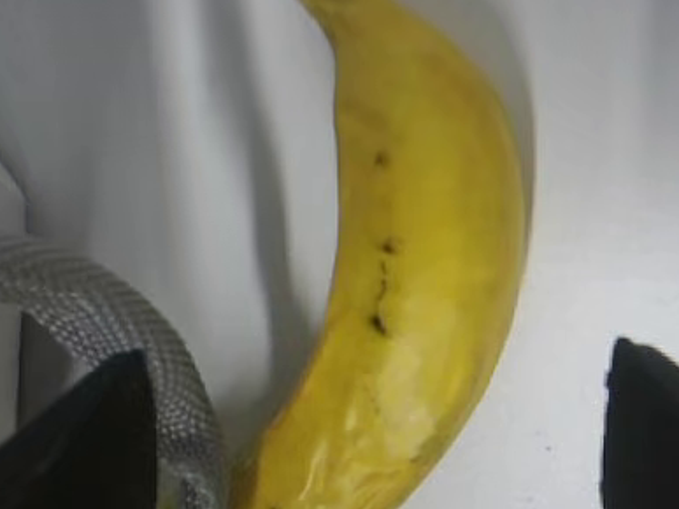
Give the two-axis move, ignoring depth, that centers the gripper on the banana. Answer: Jog 0.01 m to the right and 0.00 m up.
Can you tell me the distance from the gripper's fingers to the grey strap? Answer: It's 0.05 m.
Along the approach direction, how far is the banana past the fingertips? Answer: The banana is 0.05 m ahead.
